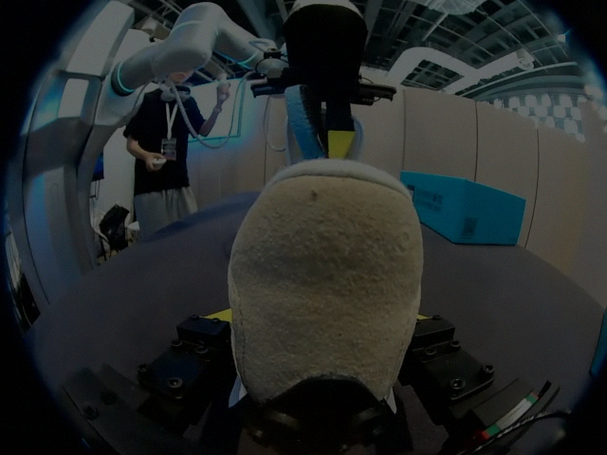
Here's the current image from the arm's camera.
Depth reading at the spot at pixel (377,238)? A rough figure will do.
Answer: 6 cm.
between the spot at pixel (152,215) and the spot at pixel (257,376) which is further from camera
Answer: The spot at pixel (152,215).
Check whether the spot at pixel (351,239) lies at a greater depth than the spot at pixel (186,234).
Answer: No.
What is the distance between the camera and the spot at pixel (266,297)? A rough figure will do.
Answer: 6 cm.
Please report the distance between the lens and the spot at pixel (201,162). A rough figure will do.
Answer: 176 cm.
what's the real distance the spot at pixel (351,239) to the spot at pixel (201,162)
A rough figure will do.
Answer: 223 cm.
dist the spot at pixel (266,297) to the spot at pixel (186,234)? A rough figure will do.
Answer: 36 cm.
